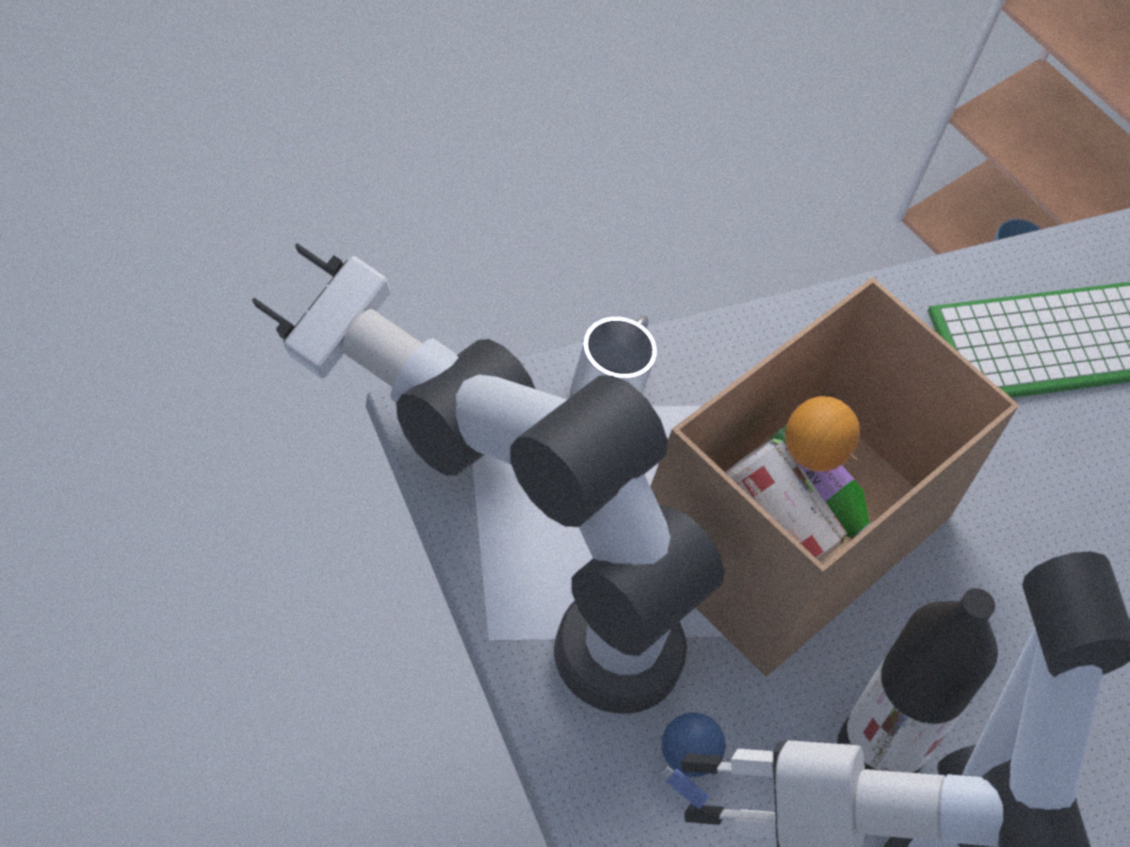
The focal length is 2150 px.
the ball @ (691, 740) further than 13 ft from cam no
Say how far the plug @ (686, 787) is from pixel (800, 668). Use feet. About 1.4 ft, straight-line.
In this picture, how far from the camera is the plug @ (686, 787), in feet? Maybe 5.9 ft.
What's the z-distance of the bottle @ (924, 683) from the camera, in feet? The depth is 6.4 ft.
Please estimate how far the bottle @ (924, 683) lies from the keyboard @ (1043, 338). Use feet. That's roughly 2.1 ft.
5 ft: is pixel (87, 566) farther than that from the camera? yes
Find the depth of the keyboard @ (1043, 338). Use feet. 8.1 ft.
Is pixel (33, 254) nearer to the point the photo was taken from than pixel (718, 478)? no
